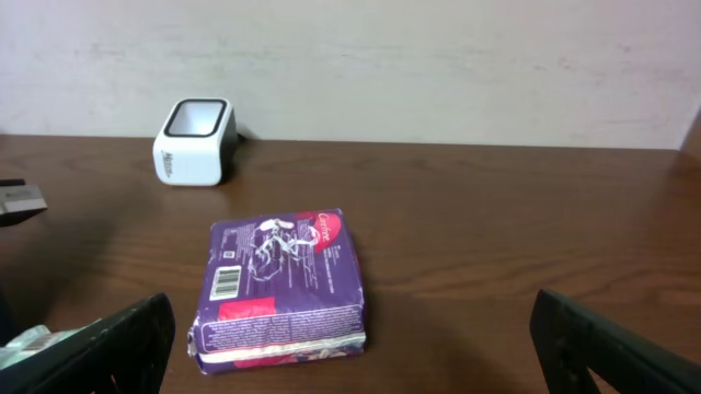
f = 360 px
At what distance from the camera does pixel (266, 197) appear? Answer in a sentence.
The z-distance from the camera to pixel (266, 197) is 452 mm.
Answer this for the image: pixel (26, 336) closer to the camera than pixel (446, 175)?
yes
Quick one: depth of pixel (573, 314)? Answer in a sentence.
The range from the camera to pixel (573, 314) is 80 mm.
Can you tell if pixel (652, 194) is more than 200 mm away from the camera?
yes
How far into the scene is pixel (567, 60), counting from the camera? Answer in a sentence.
The estimated depth of pixel (567, 60) from the camera is 521 mm.
